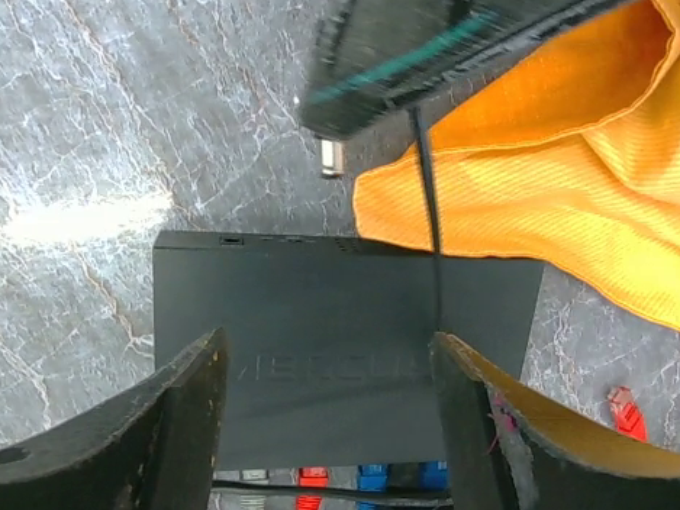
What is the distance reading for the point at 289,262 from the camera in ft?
0.717

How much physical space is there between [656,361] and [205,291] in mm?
238

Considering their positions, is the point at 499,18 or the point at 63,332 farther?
the point at 63,332

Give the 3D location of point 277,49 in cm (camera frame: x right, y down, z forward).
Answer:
(-2.4, -7.9, 22.0)

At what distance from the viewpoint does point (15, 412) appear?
24.2cm

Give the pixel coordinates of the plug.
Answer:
(331,154)

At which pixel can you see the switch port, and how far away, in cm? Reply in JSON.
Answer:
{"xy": [231, 239], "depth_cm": 22.6}

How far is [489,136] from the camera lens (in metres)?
0.221

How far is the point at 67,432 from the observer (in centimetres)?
8.5

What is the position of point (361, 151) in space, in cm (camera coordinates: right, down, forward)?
(0.9, -4.3, 23.7)

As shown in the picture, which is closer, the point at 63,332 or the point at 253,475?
the point at 63,332

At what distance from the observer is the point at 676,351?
0.298m

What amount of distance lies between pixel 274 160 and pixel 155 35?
0.208ft

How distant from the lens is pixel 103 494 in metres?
0.070

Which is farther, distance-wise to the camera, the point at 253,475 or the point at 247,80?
the point at 253,475

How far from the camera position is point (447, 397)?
133 mm

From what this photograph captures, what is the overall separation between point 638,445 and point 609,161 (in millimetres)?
181

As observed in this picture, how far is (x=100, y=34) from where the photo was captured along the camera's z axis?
207mm

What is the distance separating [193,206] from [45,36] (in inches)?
3.14
